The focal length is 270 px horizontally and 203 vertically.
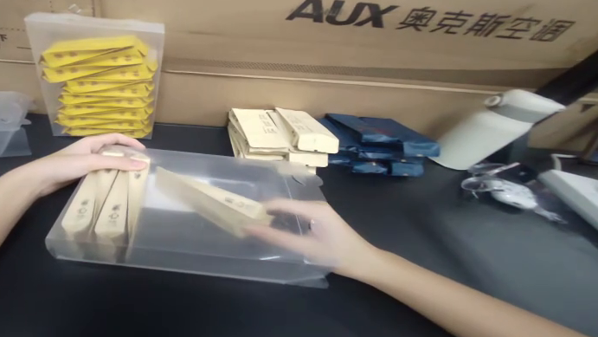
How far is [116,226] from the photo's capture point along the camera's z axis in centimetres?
20.8

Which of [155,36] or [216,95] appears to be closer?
[155,36]

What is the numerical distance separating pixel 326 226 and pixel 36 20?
1.310ft

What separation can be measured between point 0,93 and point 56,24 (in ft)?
0.611

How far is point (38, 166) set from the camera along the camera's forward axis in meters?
0.199

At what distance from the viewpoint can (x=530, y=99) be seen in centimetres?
52.2

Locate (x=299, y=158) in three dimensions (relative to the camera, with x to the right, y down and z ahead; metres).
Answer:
(0.001, -0.018, 0.405)

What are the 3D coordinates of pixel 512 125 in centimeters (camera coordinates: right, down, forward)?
(29.5, -9.6, 56.1)

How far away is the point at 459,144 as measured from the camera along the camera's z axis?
1.953 ft

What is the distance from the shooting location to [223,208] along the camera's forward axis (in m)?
0.286

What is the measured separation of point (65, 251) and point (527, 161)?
782 mm

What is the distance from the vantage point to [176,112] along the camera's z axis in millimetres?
406

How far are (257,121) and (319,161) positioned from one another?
112 mm

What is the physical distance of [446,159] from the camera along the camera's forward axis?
61.4 centimetres

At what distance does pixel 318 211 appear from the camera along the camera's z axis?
1.015 ft

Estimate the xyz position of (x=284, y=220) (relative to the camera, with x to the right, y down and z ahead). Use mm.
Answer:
(-16, 66, 299)

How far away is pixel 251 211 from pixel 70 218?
6.48 inches

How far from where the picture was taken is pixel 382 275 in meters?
0.318

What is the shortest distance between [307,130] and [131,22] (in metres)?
0.291
